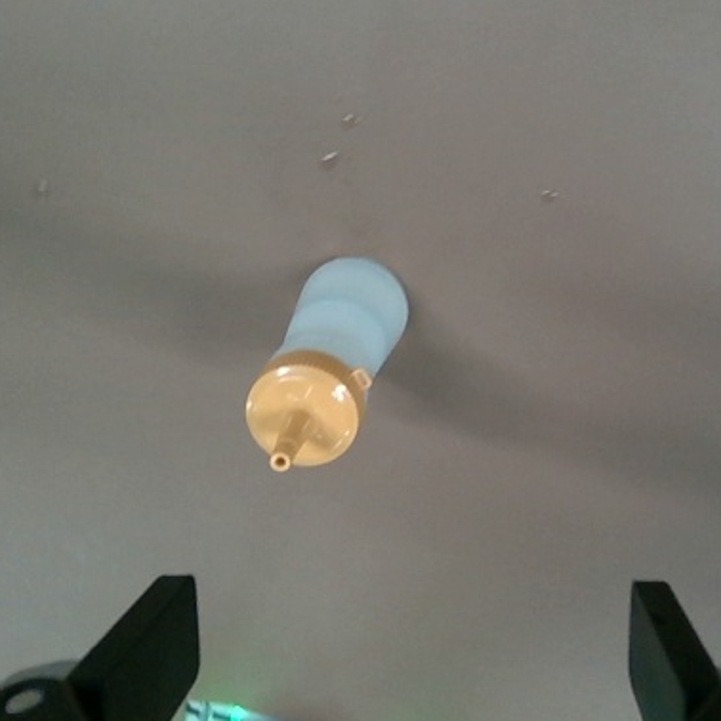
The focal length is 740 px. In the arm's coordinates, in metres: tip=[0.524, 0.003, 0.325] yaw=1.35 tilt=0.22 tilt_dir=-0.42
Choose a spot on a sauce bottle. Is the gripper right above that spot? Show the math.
Sauce bottle: at (330, 367)
Where the gripper would land: (468, 255)
Gap right in the image ≈ -0.058 m
Gap up in the image ≈ -0.017 m
Image right, in the arm's axes = (cos(yaw), sin(yaw)) = (cos(1.35), sin(1.35)) = (0.219, 0.976)
Image up, in the arm's axes = (-sin(yaw), cos(yaw)) = (-0.976, 0.219)
Move = gap right * image right + gap up * image up = -0.058 * (0.219, 0.976) + (-0.017) * (-0.976, 0.219) = (0.004, -0.060) m
Target = tip + move = (0.524, 0.003) + (0.004, -0.060) = (0.528, -0.057) m
Length of the move = sqrt(0.004^2 + (-0.060)^2) = 0.060 m
Lined up (within 0.02 m)? 0.060 >= 0.02, so no
